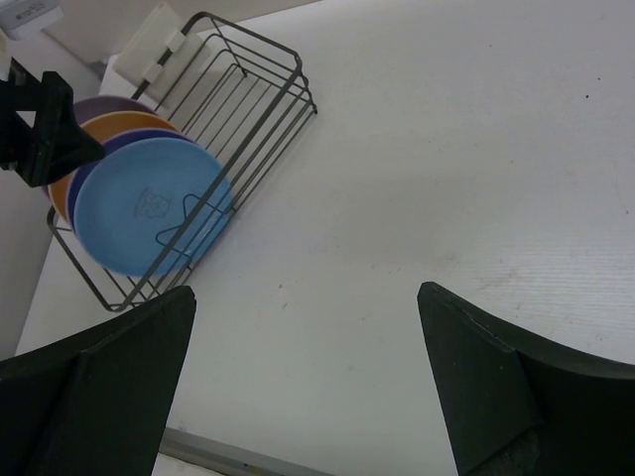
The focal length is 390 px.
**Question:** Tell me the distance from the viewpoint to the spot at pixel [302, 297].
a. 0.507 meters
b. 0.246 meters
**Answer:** a

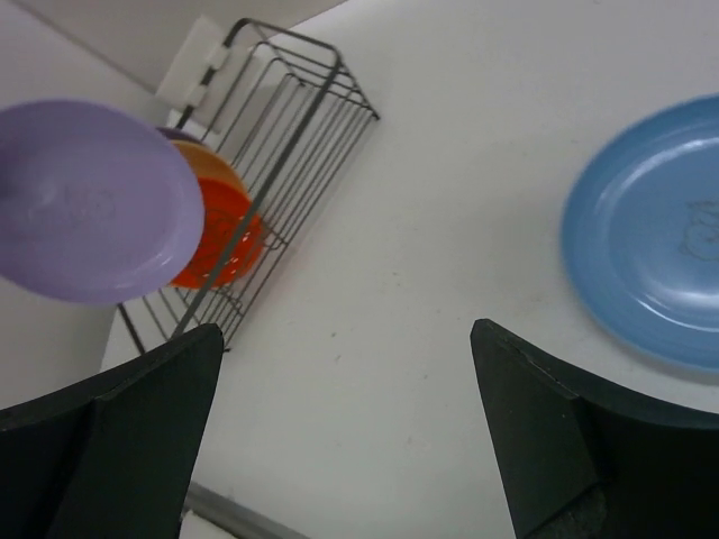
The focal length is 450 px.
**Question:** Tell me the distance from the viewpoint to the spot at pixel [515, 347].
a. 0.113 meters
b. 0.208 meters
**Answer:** a

